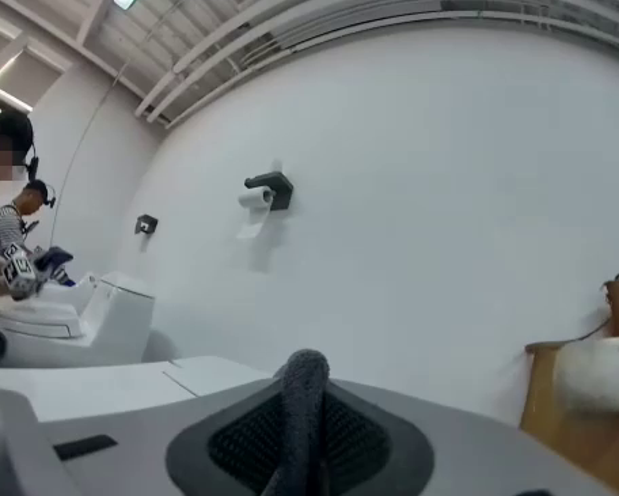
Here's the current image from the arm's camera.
Q: When you look at this photo, can you tell me which of the two, the spot at (242, 167) or the spot at (368, 298), is positioned farther away from the camera that took it? Use a full sentence.
A: Of the spot at (242, 167) and the spot at (368, 298), the camera is farther from the spot at (242, 167).
Q: Which is the closer of the two, the spot at (483, 353) or the spot at (391, 156)? Use a full sentence.
A: Between the spot at (483, 353) and the spot at (391, 156), the one that comes first in depth is the spot at (483, 353).
Q: Which is the closer of the two, the spot at (240, 277) or the spot at (283, 166)? Use a full sentence.
A: Of the spot at (240, 277) and the spot at (283, 166), nearest the camera position is the spot at (240, 277).
Q: Depth reading at the spot at (456, 159) in centimeters? Use a full sentence.
A: Measured from the camera, the spot at (456, 159) is 54.1 cm away.
Q: how far between the spot at (283, 166) and the spot at (242, 167)
(in centimeters) Use a full sentence.
A: distance from the spot at (283, 166) to the spot at (242, 167) is roughly 27.2 cm
